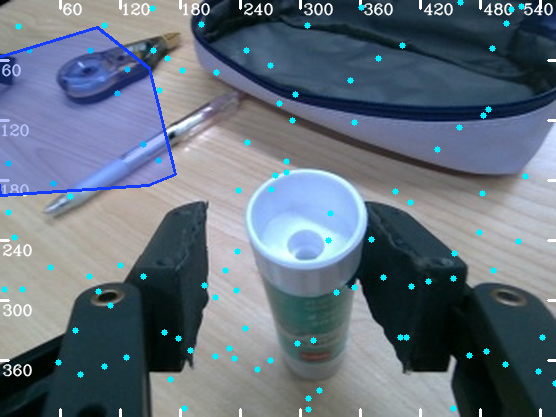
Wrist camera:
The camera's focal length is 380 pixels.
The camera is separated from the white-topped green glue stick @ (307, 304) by 94 millimetres.
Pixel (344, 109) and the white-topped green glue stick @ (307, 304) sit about 117 millimetres from each other.
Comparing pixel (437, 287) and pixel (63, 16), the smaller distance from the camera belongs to pixel (437, 287).
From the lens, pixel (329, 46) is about 274 millimetres away.
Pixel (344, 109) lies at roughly 184 millimetres from the camera.
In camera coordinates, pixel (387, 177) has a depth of 204 millimetres.
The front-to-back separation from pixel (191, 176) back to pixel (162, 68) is 71 millimetres.
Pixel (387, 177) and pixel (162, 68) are 197 millimetres apart.
